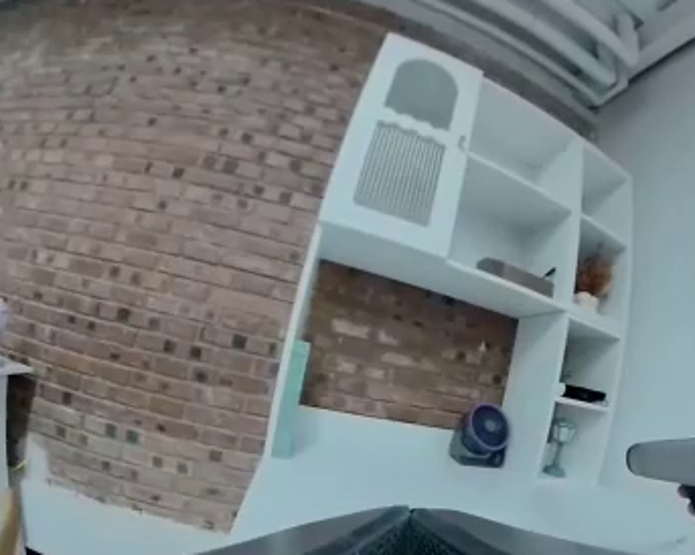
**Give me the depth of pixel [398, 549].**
About 74 millimetres.

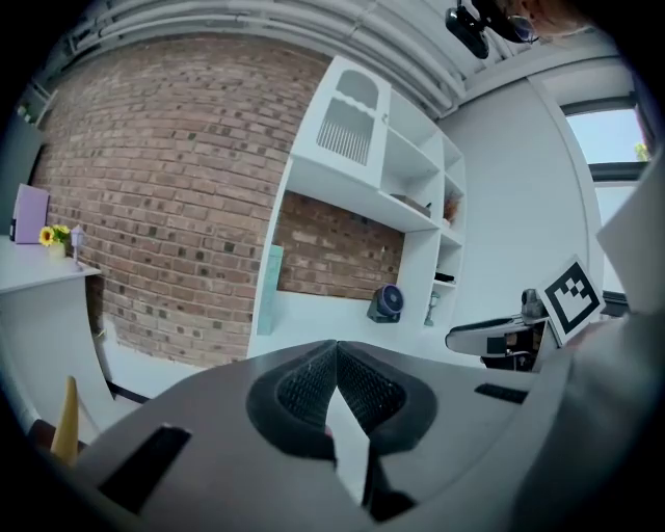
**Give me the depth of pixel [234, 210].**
About 585 millimetres.

